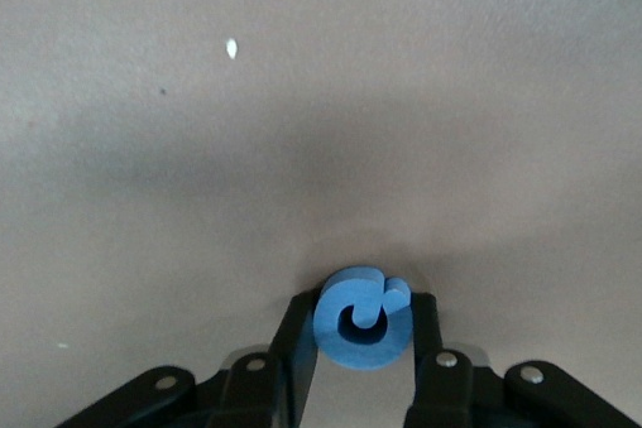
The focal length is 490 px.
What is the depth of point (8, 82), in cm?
15.1
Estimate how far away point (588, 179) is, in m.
0.152
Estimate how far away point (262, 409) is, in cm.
9.3
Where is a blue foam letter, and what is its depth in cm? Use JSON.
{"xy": [360, 321], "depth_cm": 15.2}
